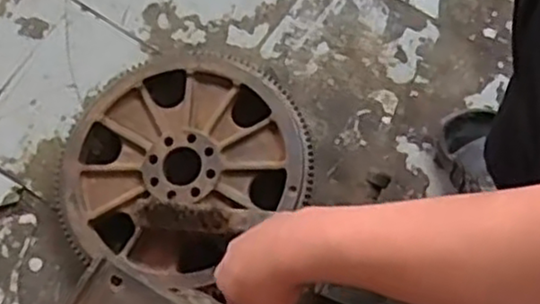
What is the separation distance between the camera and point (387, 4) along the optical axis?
3.075ft

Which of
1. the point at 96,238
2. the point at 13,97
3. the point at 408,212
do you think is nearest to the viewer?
the point at 408,212

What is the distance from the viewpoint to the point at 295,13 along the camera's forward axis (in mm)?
955

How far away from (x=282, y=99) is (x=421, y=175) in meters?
0.200

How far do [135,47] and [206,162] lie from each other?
0.697 ft

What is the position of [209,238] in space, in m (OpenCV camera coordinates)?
(-0.071, 0.102, 0.838)

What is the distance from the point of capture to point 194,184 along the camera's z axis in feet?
2.805

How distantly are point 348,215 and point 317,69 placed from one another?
0.441 meters

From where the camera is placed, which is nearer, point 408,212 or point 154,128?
point 408,212

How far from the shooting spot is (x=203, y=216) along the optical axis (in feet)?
2.668

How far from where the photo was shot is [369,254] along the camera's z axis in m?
0.491

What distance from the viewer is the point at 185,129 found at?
87.9 centimetres

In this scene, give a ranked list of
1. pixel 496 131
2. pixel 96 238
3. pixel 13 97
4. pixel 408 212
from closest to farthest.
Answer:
pixel 408 212, pixel 496 131, pixel 96 238, pixel 13 97

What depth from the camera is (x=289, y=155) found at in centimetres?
85.9

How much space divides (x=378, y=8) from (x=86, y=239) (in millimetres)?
482

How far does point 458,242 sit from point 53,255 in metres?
0.598

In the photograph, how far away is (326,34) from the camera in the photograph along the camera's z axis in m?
0.941

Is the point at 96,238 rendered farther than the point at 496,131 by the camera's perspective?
Yes

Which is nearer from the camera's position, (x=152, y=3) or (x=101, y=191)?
(x=101, y=191)

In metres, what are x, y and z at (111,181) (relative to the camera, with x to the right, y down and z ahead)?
(-0.194, 0.036, 0.874)

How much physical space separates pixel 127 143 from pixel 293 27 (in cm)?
27.1

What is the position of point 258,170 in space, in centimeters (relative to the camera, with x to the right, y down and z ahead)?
(-1.3, 2.3, 86.2)

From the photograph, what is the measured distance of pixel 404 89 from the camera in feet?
2.974
